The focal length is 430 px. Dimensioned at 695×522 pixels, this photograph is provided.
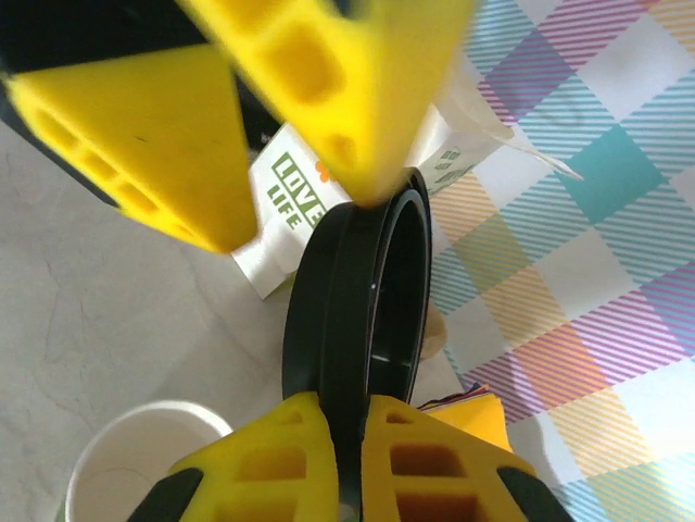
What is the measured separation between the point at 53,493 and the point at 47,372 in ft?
0.262

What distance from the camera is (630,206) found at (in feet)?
1.629

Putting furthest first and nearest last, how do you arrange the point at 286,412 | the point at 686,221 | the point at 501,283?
the point at 501,283 > the point at 686,221 > the point at 286,412

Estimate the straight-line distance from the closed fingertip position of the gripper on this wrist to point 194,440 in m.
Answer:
0.198

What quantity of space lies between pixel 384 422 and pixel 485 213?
58.2 centimetres

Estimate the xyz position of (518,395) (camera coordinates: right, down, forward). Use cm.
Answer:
(24.3, 18.3, 58.5)

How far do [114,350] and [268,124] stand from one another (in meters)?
0.351

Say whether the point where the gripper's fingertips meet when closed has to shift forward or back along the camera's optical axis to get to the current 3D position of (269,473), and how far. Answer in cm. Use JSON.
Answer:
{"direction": "back", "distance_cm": 2.2}

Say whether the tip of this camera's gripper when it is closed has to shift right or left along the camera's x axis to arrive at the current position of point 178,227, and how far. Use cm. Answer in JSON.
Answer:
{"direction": "left", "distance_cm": 4.6}

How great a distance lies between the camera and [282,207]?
1.337 ft

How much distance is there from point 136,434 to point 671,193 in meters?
0.562

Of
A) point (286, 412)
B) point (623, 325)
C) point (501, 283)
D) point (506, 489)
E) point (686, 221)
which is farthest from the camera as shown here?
point (501, 283)

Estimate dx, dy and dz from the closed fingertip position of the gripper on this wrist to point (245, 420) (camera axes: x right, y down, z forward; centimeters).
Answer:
(-8.6, 10.4, 28.2)

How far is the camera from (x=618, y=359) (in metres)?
0.505

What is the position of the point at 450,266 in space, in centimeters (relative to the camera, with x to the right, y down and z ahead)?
(16.5, 0.7, 65.5)

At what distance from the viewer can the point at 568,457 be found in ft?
1.781

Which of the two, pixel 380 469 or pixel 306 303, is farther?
pixel 306 303

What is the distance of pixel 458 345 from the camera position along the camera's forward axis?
0.645 m

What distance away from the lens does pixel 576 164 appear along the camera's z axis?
0.535m

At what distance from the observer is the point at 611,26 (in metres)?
0.507

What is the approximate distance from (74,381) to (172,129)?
0.912ft

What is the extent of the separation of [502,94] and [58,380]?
2.007ft

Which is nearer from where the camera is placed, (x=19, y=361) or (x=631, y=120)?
(x=19, y=361)

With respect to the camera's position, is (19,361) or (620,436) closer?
(19,361)

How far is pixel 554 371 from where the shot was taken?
0.554 meters

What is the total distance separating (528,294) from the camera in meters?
0.577

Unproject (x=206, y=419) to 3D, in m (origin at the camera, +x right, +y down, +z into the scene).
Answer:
(-0.078, 0.090, 0.245)
